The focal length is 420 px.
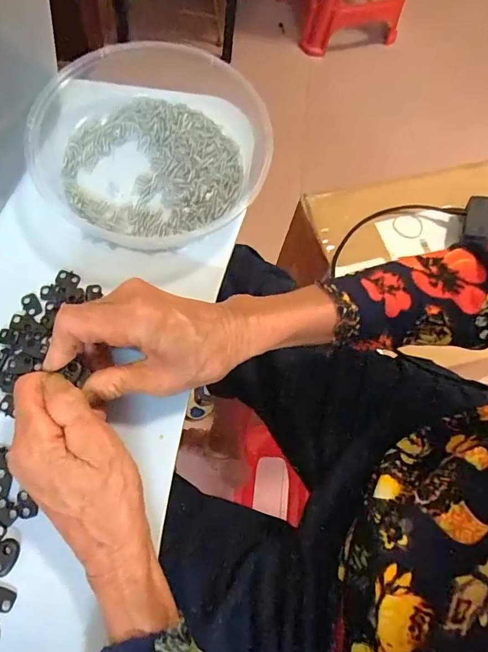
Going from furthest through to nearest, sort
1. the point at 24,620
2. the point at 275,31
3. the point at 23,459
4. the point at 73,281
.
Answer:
1. the point at 275,31
2. the point at 73,281
3. the point at 24,620
4. the point at 23,459

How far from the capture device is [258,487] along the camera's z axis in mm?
976

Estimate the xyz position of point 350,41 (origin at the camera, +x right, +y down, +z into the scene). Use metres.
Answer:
(0.357, -0.983, 1.560)

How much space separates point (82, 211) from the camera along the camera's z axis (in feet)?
1.10

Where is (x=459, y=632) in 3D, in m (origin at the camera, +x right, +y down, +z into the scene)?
(0.111, 0.161, 0.231)

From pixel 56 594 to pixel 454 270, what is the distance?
0.34 metres

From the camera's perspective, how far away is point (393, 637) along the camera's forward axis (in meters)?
0.28

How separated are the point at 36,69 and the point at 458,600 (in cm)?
50.4

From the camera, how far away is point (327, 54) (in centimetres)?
155.0

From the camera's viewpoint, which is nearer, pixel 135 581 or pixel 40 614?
pixel 135 581

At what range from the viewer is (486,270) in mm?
320

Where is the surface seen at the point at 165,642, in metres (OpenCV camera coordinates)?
(-0.042, 0.167, 0.215)

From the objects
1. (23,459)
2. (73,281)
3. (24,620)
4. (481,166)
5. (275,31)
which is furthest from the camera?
(275,31)

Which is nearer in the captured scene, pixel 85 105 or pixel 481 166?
pixel 85 105

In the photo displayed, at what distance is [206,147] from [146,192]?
0.07 m

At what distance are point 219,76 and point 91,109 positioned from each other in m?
0.12

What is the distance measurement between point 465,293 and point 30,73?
39.1 centimetres

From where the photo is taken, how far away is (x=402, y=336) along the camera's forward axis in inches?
13.18

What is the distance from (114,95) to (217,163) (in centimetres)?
12.2

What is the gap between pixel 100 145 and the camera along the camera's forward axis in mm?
364

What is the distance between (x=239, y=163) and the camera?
369 mm

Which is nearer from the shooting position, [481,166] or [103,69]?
[103,69]

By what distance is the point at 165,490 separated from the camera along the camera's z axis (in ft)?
0.91
